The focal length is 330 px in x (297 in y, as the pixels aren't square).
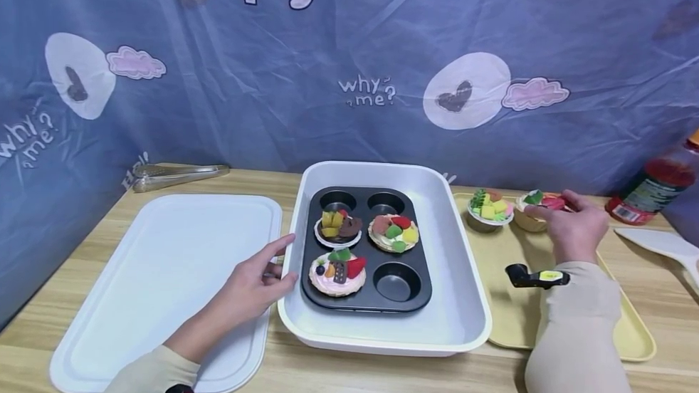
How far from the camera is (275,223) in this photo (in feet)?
1.843

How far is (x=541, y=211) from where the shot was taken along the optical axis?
20.71 inches

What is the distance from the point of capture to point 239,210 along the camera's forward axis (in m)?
0.574

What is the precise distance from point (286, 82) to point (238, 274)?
330 millimetres

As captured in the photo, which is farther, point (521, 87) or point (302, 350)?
point (521, 87)

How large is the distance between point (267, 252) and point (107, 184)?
34.1 centimetres

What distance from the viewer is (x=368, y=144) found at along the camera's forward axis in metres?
0.608

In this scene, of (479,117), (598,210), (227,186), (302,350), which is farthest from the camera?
(227,186)

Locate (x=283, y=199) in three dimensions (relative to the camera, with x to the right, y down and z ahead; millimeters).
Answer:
(-125, 6, 614)

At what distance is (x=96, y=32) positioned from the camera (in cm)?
44.9

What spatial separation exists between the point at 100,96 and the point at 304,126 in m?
0.327

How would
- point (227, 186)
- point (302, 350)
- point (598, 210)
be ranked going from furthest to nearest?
point (227, 186) → point (598, 210) → point (302, 350)

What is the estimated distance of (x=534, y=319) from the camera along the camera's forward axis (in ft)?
1.521

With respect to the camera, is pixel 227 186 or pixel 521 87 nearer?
pixel 521 87

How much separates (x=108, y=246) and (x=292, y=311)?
325 millimetres

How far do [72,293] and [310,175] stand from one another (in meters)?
0.398

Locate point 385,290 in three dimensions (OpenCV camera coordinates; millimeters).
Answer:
(48, 143, 458)

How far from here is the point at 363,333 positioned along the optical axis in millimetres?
419

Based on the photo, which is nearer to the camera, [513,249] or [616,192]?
[513,249]

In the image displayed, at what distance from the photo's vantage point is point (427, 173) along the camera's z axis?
58.4cm

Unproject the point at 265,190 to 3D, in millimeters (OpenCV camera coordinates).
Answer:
(-163, -12, 627)

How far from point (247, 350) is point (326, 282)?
13.1cm

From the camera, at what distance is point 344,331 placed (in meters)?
0.418
